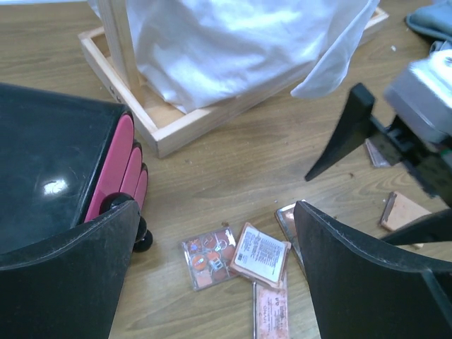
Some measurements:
Can the hand, opened 2 inches, get around the palette at <209, 251>? Return a boolean.
Answer: False
